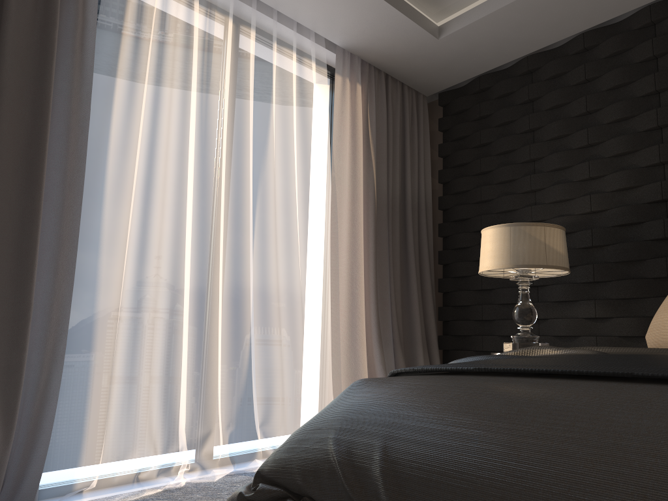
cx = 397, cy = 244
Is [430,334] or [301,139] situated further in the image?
[430,334]

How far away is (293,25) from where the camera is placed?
3.39 metres

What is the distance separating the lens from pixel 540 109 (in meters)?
3.63

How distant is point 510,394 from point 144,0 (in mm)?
2502

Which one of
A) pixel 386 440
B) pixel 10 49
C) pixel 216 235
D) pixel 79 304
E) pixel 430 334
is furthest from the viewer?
pixel 430 334

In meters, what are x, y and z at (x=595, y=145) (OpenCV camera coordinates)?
(1.15, -0.57, 3.33)

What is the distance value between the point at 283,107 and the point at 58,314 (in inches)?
65.3

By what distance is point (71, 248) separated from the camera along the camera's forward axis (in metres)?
2.24

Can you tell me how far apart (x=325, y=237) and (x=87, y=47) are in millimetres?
1577

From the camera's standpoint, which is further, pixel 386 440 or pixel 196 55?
pixel 196 55

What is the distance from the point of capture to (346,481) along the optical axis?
1.15 meters

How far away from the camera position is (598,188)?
3279 millimetres

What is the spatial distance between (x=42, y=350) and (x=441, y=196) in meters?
2.72

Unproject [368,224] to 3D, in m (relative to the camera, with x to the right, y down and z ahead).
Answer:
(-0.18, -0.13, 3.64)

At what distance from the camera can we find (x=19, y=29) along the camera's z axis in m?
2.17

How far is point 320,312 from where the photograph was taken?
3365 mm

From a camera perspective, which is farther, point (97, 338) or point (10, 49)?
point (97, 338)

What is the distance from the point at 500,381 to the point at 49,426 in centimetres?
178

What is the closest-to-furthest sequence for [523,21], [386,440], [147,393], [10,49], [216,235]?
[386,440]
[10,49]
[147,393]
[216,235]
[523,21]

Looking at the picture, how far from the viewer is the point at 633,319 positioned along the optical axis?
2.99m

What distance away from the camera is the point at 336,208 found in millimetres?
3508

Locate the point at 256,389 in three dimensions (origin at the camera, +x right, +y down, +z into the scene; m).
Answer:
(-0.72, 0.73, 2.91)

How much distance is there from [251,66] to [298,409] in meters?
1.89
